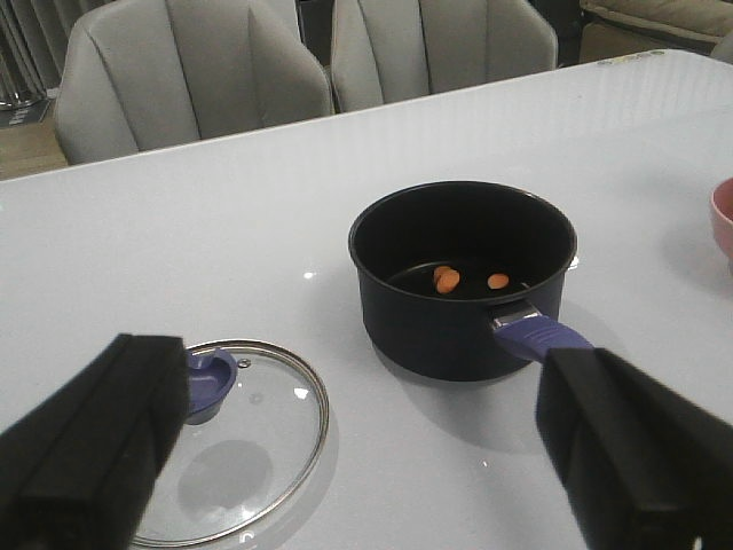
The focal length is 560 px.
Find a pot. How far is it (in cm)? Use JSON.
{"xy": [477, 331], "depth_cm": 37.4}
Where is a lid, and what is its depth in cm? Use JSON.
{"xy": [235, 464], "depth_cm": 38.0}
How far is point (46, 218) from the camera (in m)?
0.688
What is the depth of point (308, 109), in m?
1.075
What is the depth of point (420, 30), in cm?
119.5
